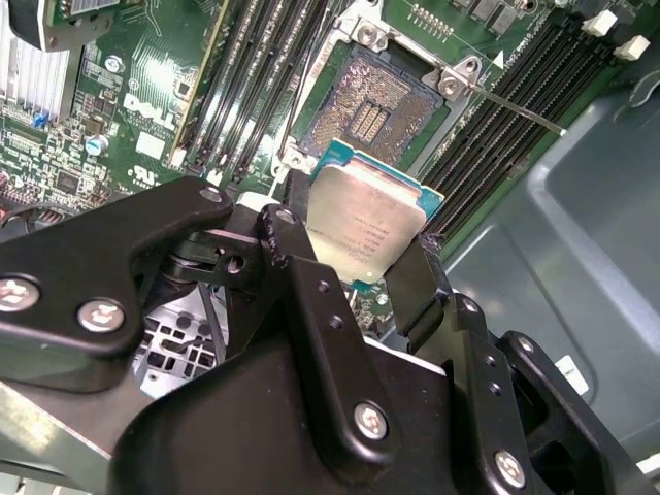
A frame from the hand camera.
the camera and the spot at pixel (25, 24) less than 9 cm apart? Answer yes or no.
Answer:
no
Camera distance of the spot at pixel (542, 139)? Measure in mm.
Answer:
211 mm
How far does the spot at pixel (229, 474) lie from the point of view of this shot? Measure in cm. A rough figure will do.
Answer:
5 cm
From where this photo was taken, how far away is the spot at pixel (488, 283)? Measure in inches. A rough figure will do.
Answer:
9 in
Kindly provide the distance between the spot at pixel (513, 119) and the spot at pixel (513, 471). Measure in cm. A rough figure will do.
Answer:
18 cm
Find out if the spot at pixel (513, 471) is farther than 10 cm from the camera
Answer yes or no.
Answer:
no
